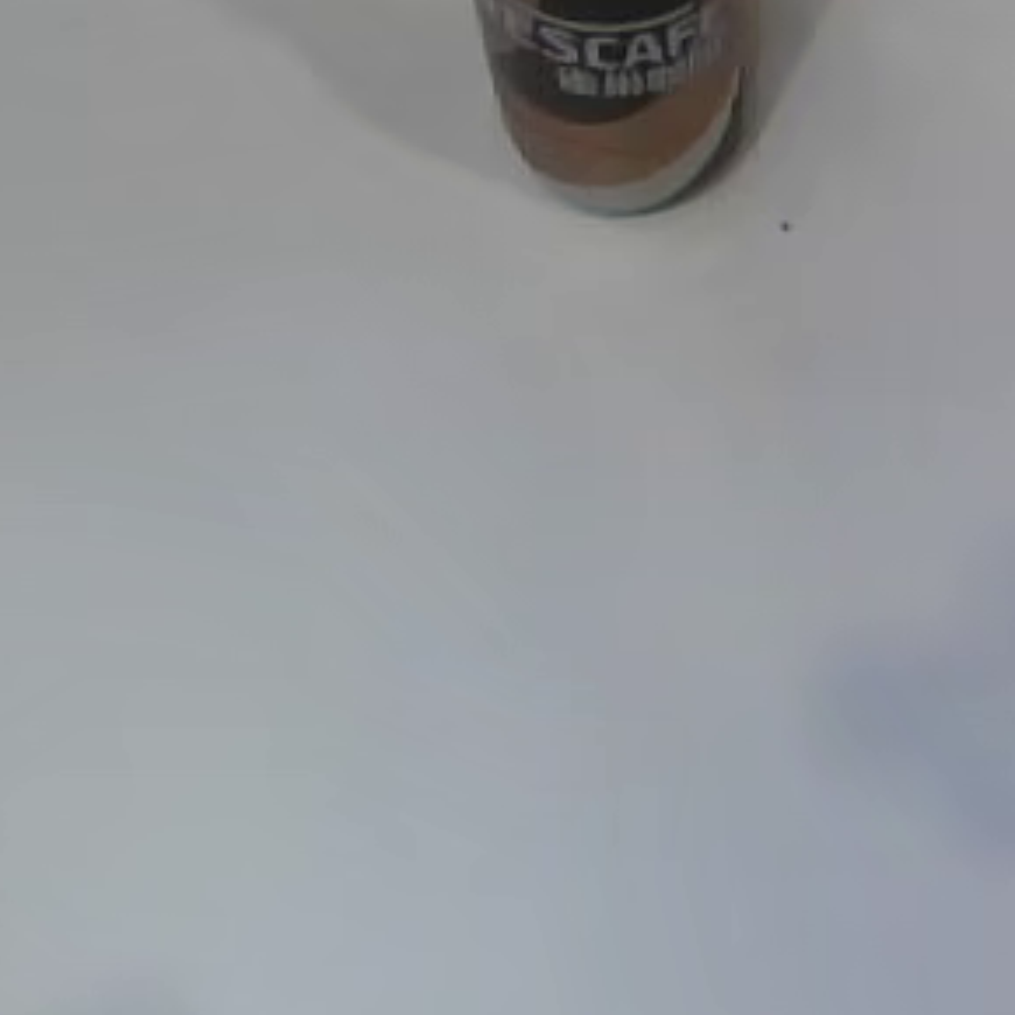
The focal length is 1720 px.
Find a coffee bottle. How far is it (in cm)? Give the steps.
Position in the image: (621, 71)
Edge pixels: (495, 99), (747, 99)
Span in pixels = 747 - 495 = 252 px
Physical span ≈ 5.3 cm
Depth = focal length × physical span / span in pixels = 1720 × 5.3 / 252 = 36.2 cm
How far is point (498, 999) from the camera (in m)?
0.35
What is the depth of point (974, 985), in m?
0.35
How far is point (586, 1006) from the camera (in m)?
0.35
